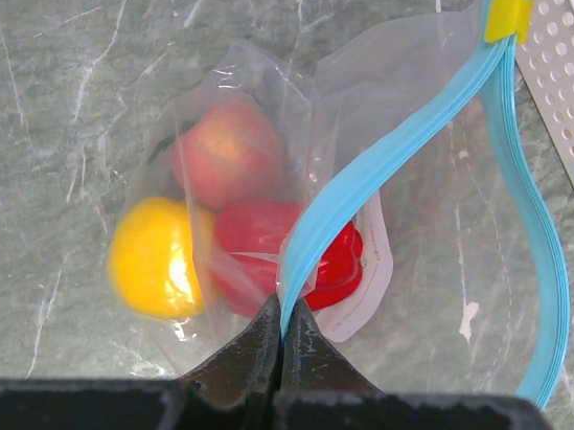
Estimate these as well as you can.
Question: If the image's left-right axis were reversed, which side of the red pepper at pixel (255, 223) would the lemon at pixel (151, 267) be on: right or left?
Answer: Right.

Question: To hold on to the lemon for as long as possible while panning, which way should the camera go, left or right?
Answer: Left.

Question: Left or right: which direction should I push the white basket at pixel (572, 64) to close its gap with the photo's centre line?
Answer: Left.

